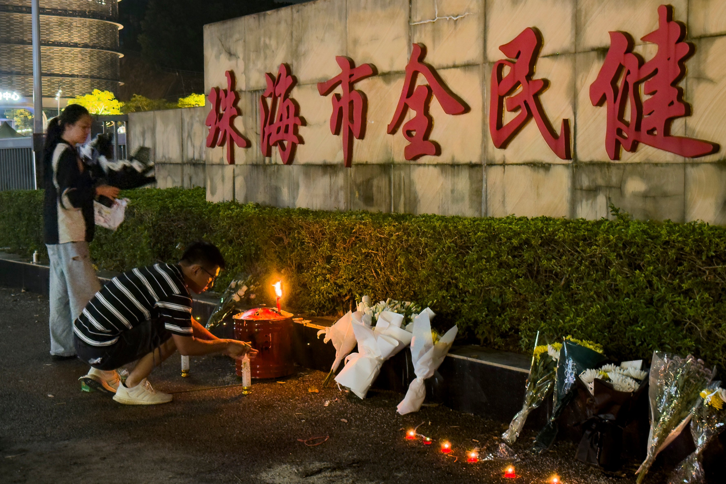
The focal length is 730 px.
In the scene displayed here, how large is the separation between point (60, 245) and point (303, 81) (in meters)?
2.94

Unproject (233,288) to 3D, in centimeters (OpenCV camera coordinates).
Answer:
(-116, 41, 655)

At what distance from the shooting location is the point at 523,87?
18.7ft

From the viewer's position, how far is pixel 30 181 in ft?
52.6

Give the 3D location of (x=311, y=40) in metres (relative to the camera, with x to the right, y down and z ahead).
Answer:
(-0.53, -2.07, 7.49)

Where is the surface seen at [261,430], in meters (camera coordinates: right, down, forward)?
(-0.63, 1.18, 4.59)

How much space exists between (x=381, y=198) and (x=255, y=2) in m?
40.1

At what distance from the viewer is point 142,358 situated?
505 centimetres

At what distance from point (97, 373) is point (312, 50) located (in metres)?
3.87

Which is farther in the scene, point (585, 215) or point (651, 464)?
point (585, 215)

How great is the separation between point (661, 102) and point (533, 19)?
1.29m

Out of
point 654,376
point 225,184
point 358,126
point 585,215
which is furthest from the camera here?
point 225,184

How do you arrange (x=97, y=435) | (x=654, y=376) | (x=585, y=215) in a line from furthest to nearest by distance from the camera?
(x=585, y=215)
(x=97, y=435)
(x=654, y=376)

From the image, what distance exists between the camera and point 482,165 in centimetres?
606

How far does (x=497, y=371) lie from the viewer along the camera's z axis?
4645 mm

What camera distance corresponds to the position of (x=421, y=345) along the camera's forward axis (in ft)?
15.8

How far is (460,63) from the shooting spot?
6.14 metres

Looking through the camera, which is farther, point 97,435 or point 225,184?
point 225,184

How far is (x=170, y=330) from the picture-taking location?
15.9ft

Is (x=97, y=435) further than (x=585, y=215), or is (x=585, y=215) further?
(x=585, y=215)

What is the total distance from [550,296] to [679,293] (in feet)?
2.72

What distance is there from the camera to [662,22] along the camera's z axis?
4871 mm

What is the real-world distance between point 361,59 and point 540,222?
2.75 metres
